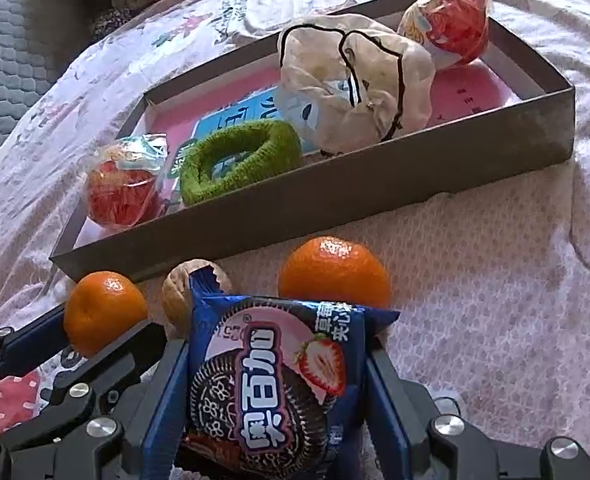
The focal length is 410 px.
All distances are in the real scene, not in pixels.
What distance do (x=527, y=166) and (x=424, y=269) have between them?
7.6 centimetres

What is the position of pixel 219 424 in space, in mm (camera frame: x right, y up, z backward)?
(-20, -50, -100)

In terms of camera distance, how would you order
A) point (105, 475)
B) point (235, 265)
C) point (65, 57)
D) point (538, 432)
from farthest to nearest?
point (65, 57) → point (235, 265) → point (538, 432) → point (105, 475)

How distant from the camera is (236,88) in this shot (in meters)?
0.350

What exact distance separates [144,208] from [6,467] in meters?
0.190

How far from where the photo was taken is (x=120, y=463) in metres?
0.068

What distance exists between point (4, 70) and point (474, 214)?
1142 millimetres

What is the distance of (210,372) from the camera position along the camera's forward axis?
107 millimetres

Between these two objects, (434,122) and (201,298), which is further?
(434,122)

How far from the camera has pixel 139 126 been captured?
0.353 meters

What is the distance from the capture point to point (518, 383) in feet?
0.370

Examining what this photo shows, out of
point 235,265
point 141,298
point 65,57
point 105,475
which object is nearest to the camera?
point 105,475

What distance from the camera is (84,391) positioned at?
11.2 centimetres

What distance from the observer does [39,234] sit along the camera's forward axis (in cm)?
31.1

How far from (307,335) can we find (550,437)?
85mm

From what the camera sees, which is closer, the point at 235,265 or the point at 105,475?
the point at 105,475

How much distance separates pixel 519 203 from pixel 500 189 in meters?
0.013

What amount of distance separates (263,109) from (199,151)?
79 millimetres

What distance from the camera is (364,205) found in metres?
0.185

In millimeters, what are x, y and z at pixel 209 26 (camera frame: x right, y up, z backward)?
(-122, 315, -530)

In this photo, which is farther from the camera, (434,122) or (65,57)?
(65,57)

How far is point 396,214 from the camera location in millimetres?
183

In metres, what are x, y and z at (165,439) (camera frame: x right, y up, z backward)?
(-0.029, -0.046, -0.081)
